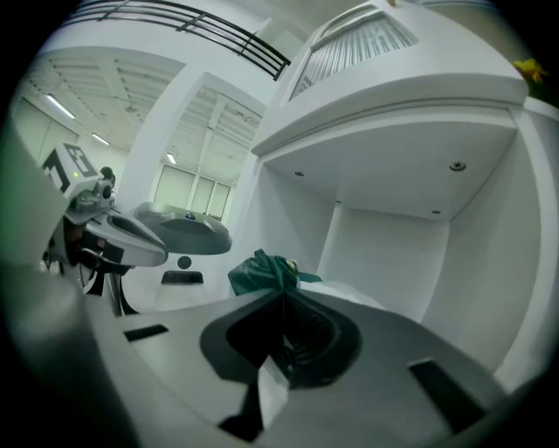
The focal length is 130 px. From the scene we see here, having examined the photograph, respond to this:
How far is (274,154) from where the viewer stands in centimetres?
16.8

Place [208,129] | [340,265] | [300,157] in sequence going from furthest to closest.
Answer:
[208,129] → [340,265] → [300,157]

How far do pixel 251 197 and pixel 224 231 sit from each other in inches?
19.45

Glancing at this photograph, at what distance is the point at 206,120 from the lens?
1.689m

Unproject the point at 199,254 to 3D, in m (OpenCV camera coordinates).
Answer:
(-0.334, 0.125, 0.472)

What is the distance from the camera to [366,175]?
0.443 feet

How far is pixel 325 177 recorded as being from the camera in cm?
17.8

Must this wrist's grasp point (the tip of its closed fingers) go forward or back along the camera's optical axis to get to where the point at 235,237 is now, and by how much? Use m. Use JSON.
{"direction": "forward", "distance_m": 0.094}

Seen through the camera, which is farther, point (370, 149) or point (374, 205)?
point (374, 205)

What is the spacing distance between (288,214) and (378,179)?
0.496 feet

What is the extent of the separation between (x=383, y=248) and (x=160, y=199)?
5.563 meters

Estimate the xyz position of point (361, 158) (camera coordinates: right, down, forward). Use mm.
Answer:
(76, -62, 110)

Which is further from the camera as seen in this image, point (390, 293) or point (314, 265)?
point (314, 265)

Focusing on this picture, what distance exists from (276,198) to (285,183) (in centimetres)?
3.1

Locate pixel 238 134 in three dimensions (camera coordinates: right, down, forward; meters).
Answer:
(-0.810, -1.639, 2.108)

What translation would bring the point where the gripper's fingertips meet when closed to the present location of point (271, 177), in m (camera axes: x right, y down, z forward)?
(-0.011, -0.125, 0.094)

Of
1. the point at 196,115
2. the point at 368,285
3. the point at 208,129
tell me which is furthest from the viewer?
the point at 208,129

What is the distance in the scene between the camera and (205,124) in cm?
179.5

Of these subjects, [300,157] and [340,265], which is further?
[340,265]

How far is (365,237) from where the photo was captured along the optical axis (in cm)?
26.4

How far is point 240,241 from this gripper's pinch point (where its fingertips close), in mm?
106

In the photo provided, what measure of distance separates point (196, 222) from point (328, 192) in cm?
48.9

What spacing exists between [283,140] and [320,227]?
21.1cm

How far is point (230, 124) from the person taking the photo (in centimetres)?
186.1

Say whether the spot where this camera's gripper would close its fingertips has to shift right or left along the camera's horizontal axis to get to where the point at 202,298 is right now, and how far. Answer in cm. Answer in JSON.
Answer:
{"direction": "left", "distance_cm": 35.5}

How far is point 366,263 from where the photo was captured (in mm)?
250

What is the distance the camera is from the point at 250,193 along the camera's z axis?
0.194 metres
